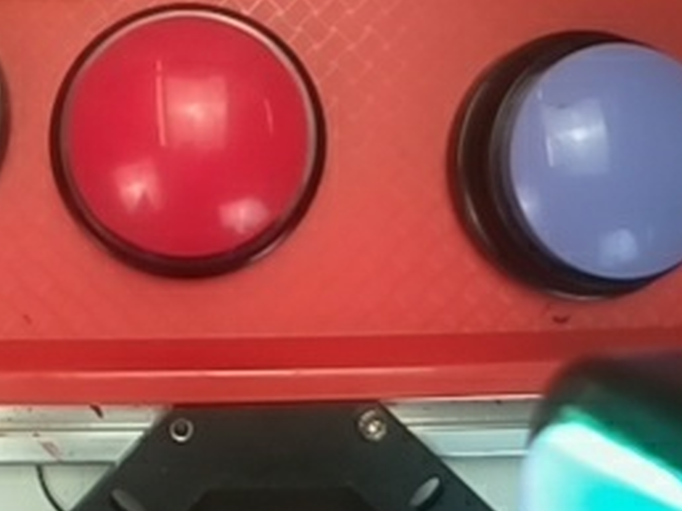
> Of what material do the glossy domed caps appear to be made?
The domed caps appear to be made of smooth, shiny plastic.
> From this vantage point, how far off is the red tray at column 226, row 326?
29.5 cm
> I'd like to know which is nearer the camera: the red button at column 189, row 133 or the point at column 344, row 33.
the red button at column 189, row 133
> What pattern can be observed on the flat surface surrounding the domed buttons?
The surface bears a faint crosshatched, woven-looking pattern.
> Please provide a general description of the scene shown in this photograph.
The photograph shows a close view of a red surface bearing two round, domed buttons with dark rims, one red and one lavender-blue. Along the lower edge are a black fixture with screws and a blurred dark object with a bright turquoise area. A dark edge of another item is just visible at the far left.
